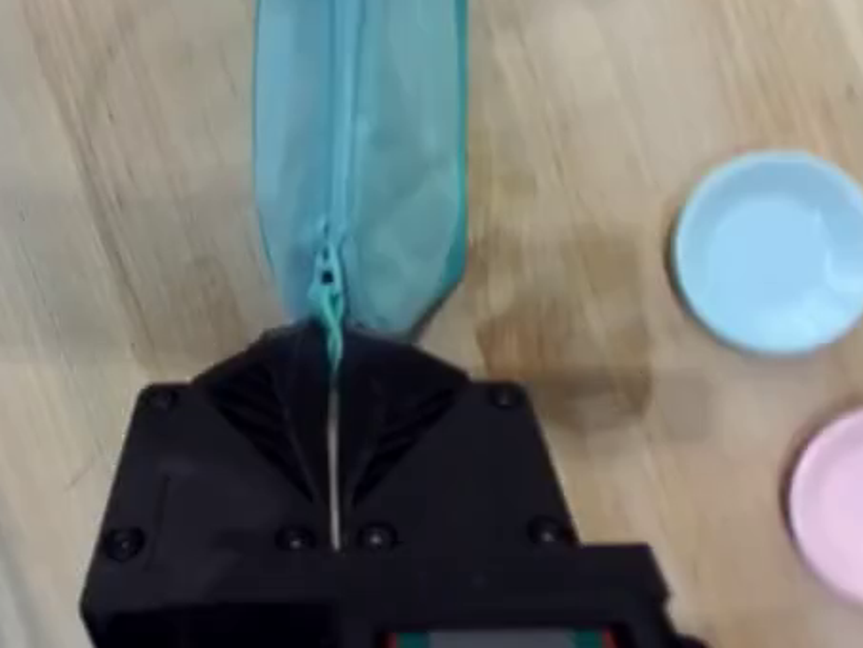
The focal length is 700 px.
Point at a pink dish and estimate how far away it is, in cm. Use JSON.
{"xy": [860, 477], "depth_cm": 27.5}
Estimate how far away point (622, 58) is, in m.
0.288
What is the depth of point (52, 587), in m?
0.300
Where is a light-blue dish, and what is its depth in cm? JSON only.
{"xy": [780, 231], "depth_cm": 27.6}
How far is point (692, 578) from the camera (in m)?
0.285
